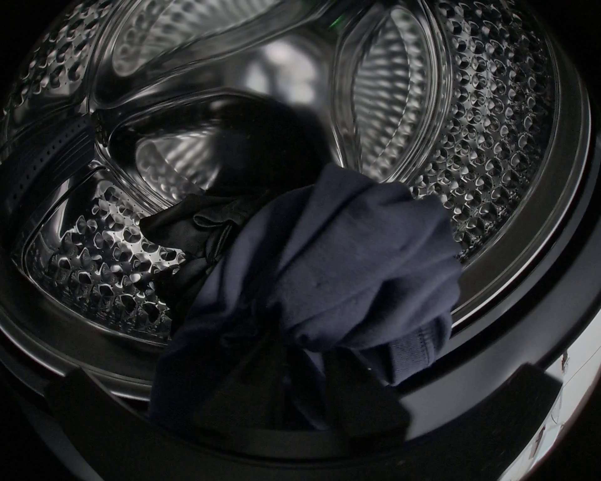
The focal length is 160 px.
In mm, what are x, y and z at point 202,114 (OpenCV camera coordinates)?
(-104, -134, 129)

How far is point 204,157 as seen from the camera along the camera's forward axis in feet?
0.57

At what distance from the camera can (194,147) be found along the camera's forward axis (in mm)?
162

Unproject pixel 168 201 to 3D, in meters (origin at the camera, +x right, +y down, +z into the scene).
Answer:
(-0.196, -0.057, 0.198)

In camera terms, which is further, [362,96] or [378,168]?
[378,168]

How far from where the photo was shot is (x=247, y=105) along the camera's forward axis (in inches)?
5.12

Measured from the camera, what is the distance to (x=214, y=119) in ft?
0.46

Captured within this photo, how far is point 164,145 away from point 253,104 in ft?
0.41

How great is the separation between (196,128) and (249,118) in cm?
6.6

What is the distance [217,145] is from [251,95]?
2.89 inches

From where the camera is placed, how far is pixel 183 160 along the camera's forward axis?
6.70 inches

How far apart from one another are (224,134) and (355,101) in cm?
15.1

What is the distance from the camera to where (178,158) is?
165mm

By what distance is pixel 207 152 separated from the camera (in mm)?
171

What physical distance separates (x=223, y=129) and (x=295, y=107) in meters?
0.08

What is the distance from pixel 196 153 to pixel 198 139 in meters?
0.02

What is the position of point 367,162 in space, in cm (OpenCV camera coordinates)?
(9.7, -11.1, 21.0)

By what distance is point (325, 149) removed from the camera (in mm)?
173

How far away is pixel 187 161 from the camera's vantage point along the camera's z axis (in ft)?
0.57
